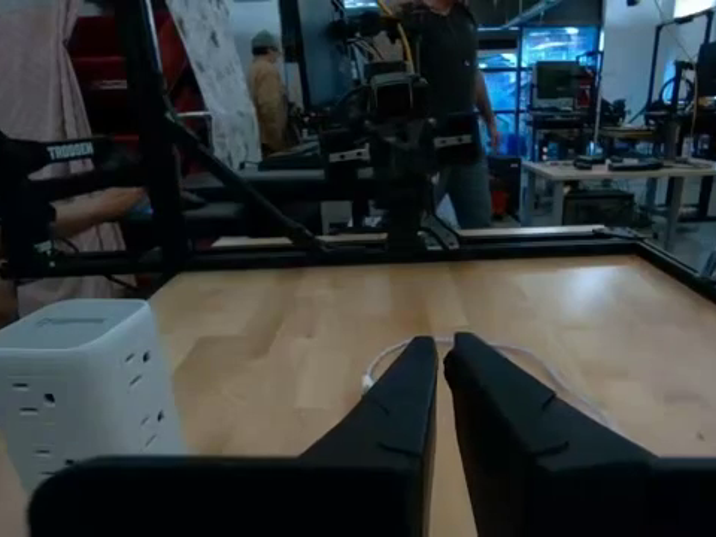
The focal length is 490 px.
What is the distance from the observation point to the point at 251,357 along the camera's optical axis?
50.3 cm

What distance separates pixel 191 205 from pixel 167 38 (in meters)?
1.413

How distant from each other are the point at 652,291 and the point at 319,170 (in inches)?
30.37

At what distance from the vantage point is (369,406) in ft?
0.231

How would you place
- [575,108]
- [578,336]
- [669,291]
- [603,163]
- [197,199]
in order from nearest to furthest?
[578,336] → [669,291] → [197,199] → [603,163] → [575,108]

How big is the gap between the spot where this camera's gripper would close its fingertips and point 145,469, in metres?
0.080

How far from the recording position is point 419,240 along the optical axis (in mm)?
751

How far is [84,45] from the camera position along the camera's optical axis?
2.161 metres

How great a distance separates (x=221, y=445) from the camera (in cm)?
37.4

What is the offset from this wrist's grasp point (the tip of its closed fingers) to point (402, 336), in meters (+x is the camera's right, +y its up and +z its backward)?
(0.030, -0.054, -0.416)

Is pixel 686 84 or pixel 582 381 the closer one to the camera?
pixel 582 381

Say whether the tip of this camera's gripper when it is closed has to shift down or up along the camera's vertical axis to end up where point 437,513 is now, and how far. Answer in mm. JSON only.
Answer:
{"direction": "down", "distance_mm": 133}

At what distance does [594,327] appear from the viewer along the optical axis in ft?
1.679

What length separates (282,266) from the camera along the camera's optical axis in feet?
2.518

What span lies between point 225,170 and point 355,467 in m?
0.746

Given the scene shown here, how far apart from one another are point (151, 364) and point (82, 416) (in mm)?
39

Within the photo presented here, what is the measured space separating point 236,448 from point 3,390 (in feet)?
0.572

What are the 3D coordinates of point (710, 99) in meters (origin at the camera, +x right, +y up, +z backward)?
(2.501, 1.203, -3.236)

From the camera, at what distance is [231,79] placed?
2587 mm

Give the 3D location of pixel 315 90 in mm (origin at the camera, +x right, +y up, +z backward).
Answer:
(-91, 387, -1065)

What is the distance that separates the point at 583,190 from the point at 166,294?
9.563ft

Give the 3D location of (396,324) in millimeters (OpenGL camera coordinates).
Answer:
(44, -64, -553)

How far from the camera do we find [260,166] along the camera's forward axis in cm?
118.8

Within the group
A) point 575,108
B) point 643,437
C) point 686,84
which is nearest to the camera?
point 643,437

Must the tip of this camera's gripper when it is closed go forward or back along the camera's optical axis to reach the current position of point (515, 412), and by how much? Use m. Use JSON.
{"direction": "back", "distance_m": 0.041}

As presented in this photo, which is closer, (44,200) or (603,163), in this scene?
(44,200)

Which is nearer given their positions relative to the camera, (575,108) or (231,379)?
(231,379)
